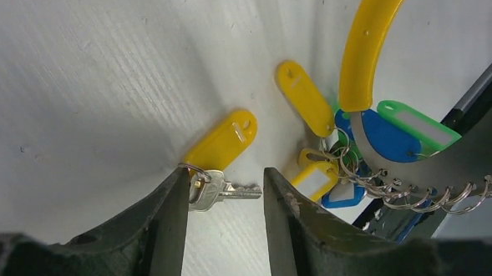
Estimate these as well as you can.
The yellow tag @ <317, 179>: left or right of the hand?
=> Right.
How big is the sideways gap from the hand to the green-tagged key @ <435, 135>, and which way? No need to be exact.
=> Right by 10 centimeters.
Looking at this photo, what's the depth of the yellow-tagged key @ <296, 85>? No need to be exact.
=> 18 centimeters.
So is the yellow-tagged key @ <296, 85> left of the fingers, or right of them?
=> Right.
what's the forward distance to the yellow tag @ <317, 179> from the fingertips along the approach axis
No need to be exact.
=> 2 centimeters.
